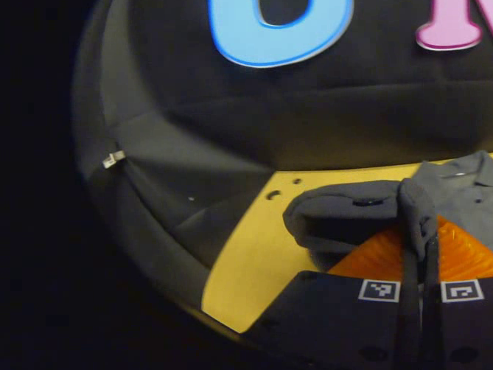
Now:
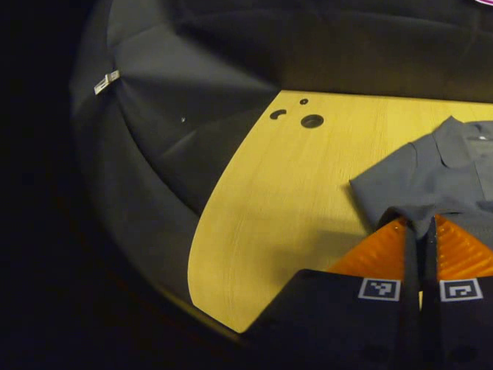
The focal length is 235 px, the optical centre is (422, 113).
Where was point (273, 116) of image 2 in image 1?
[268, 196]
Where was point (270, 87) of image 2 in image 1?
[264, 169]
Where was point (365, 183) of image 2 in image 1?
hidden
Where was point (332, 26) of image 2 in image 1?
[298, 106]
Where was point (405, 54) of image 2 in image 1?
[378, 122]
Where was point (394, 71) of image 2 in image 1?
[374, 141]
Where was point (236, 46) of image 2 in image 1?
[221, 133]
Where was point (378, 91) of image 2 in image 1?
[366, 162]
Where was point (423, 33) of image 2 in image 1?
[388, 98]
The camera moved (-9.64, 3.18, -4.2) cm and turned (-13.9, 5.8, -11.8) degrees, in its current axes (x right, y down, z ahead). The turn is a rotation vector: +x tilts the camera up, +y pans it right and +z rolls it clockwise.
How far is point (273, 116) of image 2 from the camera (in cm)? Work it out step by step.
Same point in image 1: (268, 196)
Lens distortion: too large to triangulate
Estimated depth ~ 50.3 cm
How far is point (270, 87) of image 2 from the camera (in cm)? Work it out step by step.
Same point in image 1: (264, 169)
Lens distortion: too large to triangulate
Estimated depth ~ 55.9 cm
